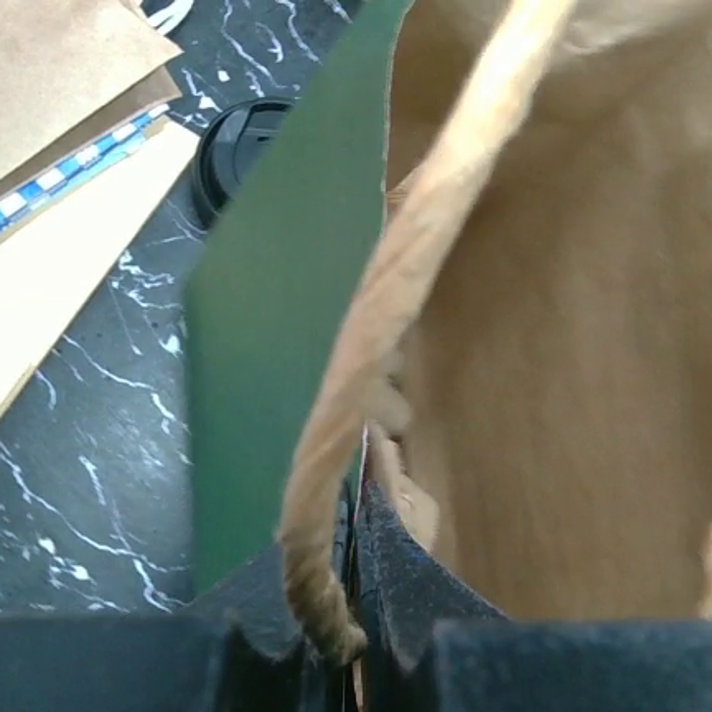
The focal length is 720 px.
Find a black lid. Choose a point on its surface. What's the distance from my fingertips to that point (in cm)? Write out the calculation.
Where the fingertips would meet: at (349, 487), depth ≈ 14.9 cm
Black lid: at (241, 132), depth ≈ 38.4 cm
Ahead = object depth - fingertip depth = 38.4 - 14.9 = 23.5 cm
Right of the fingertips ≈ -6.2 cm
Down from the fingertips ≈ -16.3 cm
Distance = √(ahead² + right² + down²) = √(23.5² + (-6.2)² + (-16.3)²) = 29.3 cm
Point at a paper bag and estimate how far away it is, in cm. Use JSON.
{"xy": [590, 371], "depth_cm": 23.7}
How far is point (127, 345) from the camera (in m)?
0.392
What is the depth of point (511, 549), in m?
0.262
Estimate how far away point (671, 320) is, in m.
0.213
